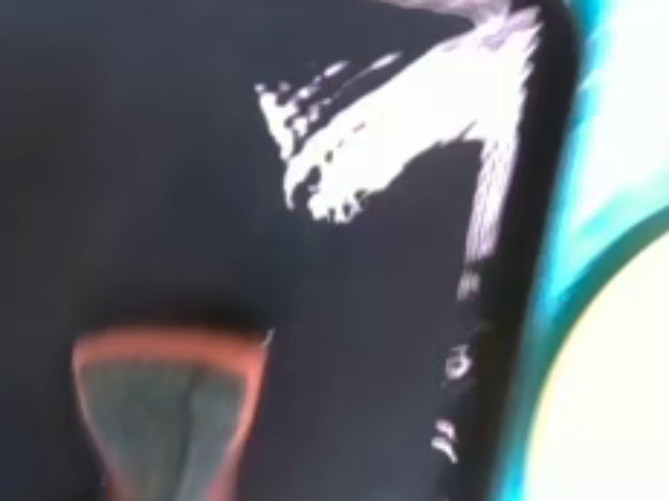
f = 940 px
Let me know the depth of the spot at (99, 212). No need to be exact.
It's 29 cm away.
How far off is the spot at (496, 178) from whoever took this picture? No need to be exact.
30 cm from the camera.
what is distance of the spot at (424, 267) to the camera
No need to be exact.
That's 30 cm.
How far is the spot at (291, 395) from where the picture was taken? No need to be exact.
It's roughly 30 cm from the lens.
At what distance from the camera does the spot at (160, 218) appear? No need to be exact.
Somewhere near 29 cm.
Work out how far the spot at (270, 276) is from the camera's viewpoint. No need to be exact.
Somewhere near 30 cm.
What's the depth to the spot at (120, 447)? No need to be exact.
Depth: 28 cm.
